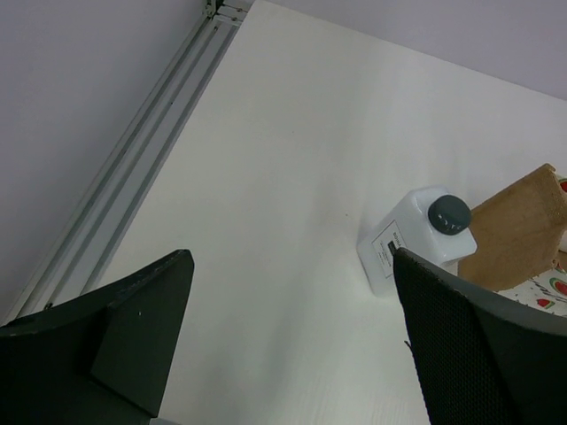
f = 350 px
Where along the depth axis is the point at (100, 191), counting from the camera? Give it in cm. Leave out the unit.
47.2

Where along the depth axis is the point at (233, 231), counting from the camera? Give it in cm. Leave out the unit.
45.5

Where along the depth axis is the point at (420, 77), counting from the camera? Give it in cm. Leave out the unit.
63.7

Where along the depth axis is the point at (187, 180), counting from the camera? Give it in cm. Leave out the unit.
47.8

